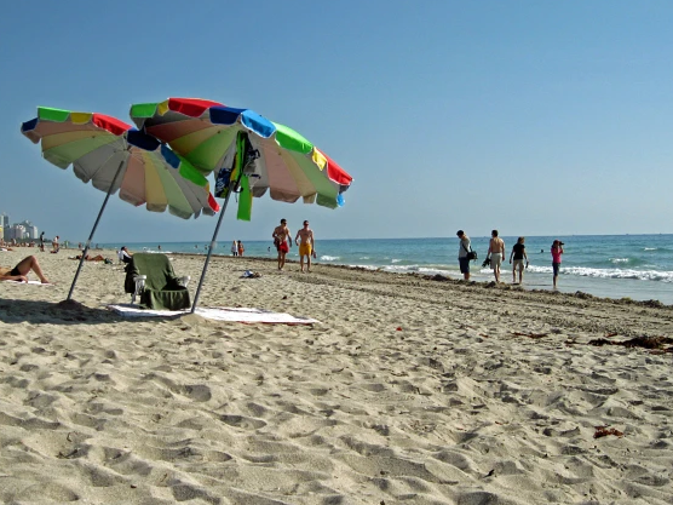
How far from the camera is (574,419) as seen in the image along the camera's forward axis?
4.07 meters

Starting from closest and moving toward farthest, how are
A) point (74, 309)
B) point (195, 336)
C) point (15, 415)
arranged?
point (15, 415) → point (195, 336) → point (74, 309)

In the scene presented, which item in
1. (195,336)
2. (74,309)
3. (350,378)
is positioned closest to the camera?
(350,378)

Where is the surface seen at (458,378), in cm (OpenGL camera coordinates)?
(102, -105, -501)

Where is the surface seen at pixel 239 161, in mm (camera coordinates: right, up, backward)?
(-1170, 1088, -7224)

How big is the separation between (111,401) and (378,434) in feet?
5.58

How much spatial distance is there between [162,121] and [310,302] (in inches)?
175

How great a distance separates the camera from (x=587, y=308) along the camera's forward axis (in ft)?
39.5

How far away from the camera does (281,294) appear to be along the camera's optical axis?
1186cm

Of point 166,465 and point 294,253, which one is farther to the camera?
point 294,253

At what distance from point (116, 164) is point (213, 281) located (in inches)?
260

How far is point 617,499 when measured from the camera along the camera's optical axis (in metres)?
2.87

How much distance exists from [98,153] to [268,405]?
6028mm

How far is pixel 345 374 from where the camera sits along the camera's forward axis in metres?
5.01

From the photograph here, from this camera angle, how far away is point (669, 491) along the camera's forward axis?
2998 mm

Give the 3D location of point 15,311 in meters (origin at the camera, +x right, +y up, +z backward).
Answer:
(-3.82, -0.71, -7.11)

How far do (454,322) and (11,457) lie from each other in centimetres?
651

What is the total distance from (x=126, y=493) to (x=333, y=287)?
12350mm

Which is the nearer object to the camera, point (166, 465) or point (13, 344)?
point (166, 465)

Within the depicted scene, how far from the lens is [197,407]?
3853mm

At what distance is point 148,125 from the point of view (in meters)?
7.49

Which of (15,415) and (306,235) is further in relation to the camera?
(306,235)

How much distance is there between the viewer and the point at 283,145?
6.38m
